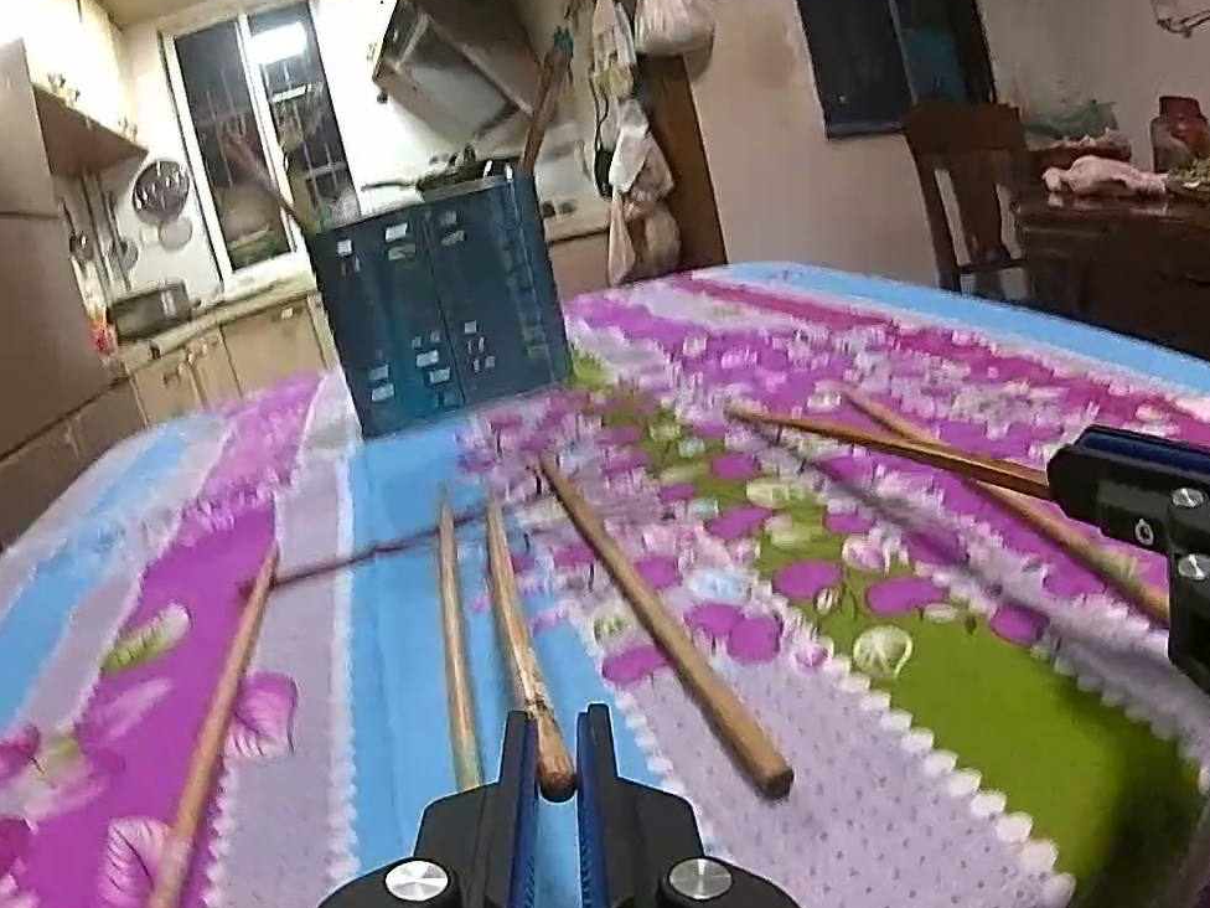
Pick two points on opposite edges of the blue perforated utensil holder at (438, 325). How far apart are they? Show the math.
Physical span ≈ 14.5 cm
Edge pixels: (333, 335), (552, 271)
Apparent span = √((552 − 333)² + (335 − 271)²) = 228 px
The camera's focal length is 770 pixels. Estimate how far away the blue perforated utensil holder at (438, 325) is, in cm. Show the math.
Distance from the camera = focal length × physical span ÷ apparent span = 770 × 14.5 ÷ 228 = 49.0 cm
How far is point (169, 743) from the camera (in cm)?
22.2
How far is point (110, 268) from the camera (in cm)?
298.3
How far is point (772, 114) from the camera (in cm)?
154.5
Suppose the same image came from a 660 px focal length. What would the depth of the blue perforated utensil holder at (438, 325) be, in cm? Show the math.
Distance from the camera = focal length × physical span ÷ apparent span = 660 × 14.5 ÷ 228 = 42.0 cm
